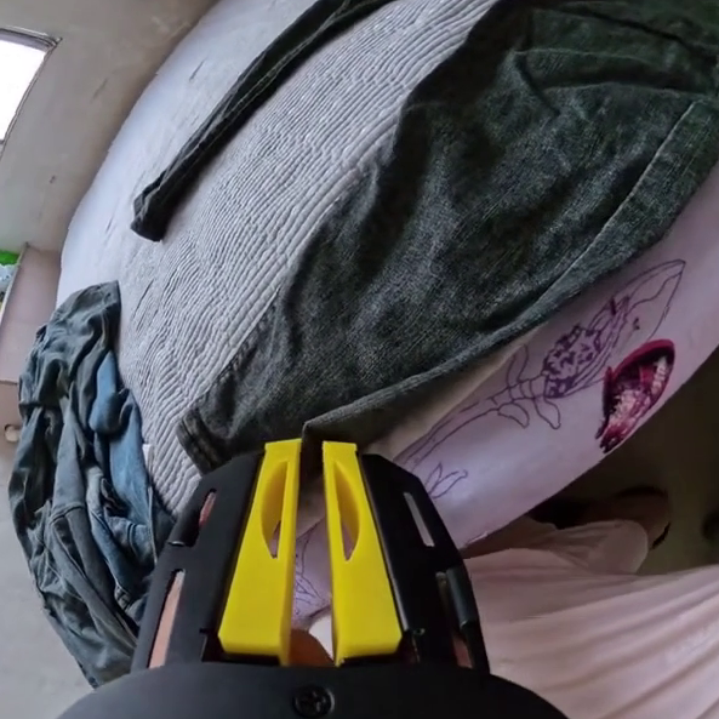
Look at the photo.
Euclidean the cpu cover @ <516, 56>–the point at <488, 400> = can't see any cpu cover
the point at <200, 289> / the point at <90, 203> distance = 65.5 inches
camera-to-point at <382, 296> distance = 7.7 inches
grey quilted cover pixel = <267, 192>
